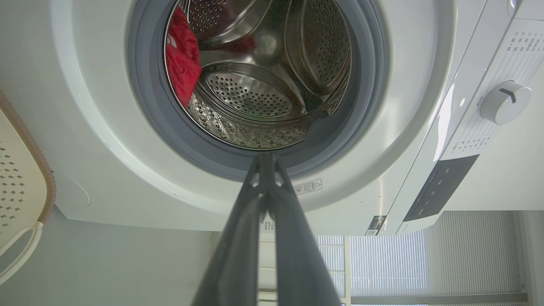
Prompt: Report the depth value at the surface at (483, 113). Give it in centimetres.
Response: 27.3 cm

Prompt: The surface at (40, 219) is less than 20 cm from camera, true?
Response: no

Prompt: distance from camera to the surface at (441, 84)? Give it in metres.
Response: 0.250 m

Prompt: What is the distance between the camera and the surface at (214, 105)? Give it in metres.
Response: 0.703 m

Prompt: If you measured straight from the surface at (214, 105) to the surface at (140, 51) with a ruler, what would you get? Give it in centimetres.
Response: 44.0 cm

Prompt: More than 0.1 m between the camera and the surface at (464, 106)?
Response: yes

